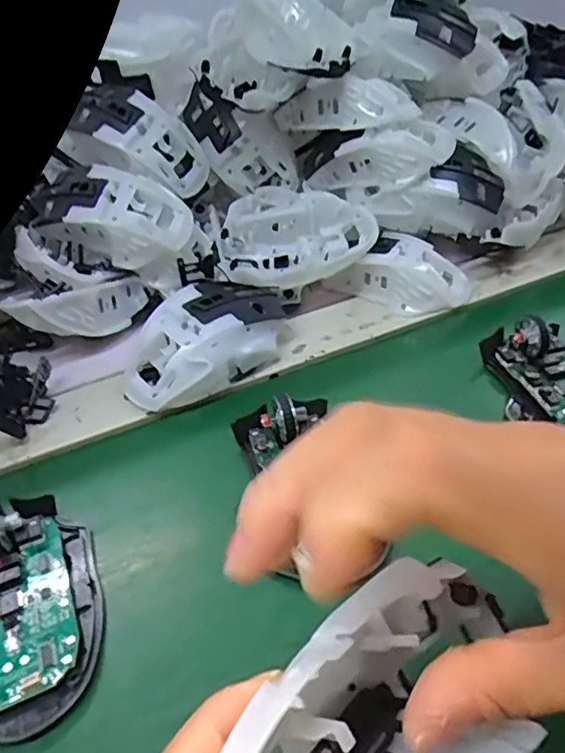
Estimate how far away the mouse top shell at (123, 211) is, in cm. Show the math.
Edge pixels: (43, 190), (182, 250)
Actual size: about 10.7 cm
Size in pixels = sqrt((182 - 43)^2 + (250 - 190)^2) = 151 px
Focal length: about 600 px
Distance = focal length * actual size / size in pixels = 600 * 10.7 / 151 = 42.5 cm
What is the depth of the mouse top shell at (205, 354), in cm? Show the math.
Edge pixels: (125, 378), (284, 297)
Actual size: about 11.5 cm
Size in pixels = sqrt((284 - 125)^2 + (378 - 297)^2) = 178 px
Distance = focal length * actual size / size in pixels = 600 * 11.5 / 178 = 38.8 cm
